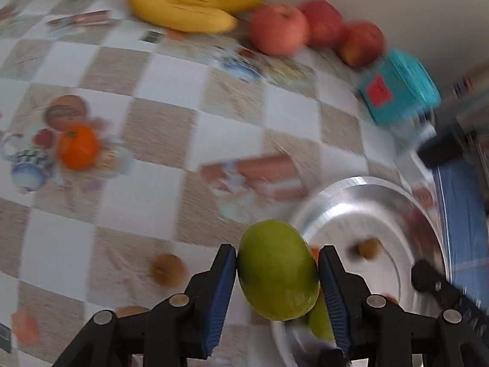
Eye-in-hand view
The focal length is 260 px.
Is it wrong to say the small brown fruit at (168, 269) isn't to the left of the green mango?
yes
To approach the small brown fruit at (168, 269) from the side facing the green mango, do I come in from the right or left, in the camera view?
right
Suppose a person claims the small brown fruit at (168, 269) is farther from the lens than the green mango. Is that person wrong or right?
right
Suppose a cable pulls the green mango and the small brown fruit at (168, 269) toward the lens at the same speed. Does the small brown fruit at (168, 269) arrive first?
no
